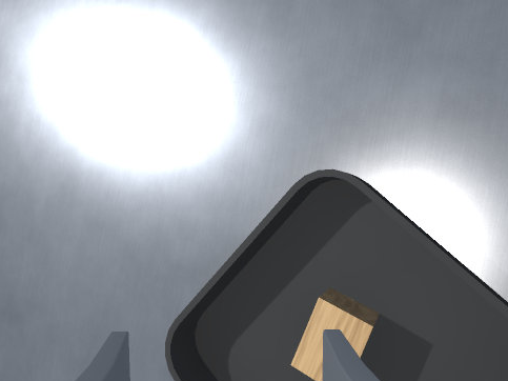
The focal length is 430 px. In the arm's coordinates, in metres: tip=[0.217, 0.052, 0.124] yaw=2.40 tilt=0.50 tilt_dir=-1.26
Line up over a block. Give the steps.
Block: pixel (332, 317)
Spot straight below the gripper: (321, 288)
Error right in the image ≈ 0.014 m
Error up in the image ≈ -0.009 m
Image right, in the arm's axes = (cos(yaw), sin(yaw)) = (cos(2.40), sin(2.40)) = (-0.737, 0.675)
Image up, in the arm's axes = (-sin(yaw), cos(yaw)) = (-0.675, -0.737)
Move = error right · image right + error up · image up = 0.014 · (-0.737, 0.675) + (-0.009) · (-0.675, -0.737) = (-0.004, 0.016) m
Goal = tip + move = (0.217, 0.052) + (-0.004, 0.016) = (0.213, 0.068) m
Distance to move = √((-0.004)² + 0.016²) = 0.016 m
Already lined up (within 0.02 m)? 0.016 < 0.02, so yes
